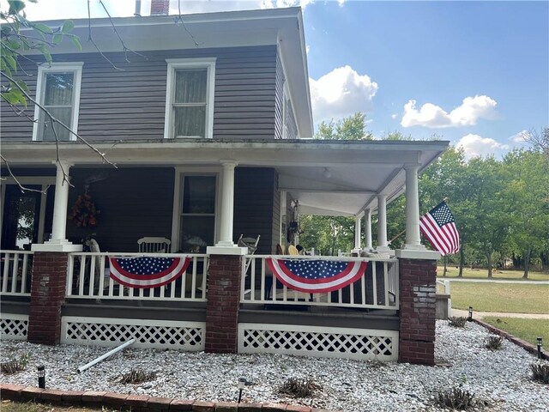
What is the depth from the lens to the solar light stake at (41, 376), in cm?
359.0
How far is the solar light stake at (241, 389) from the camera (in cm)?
386.1
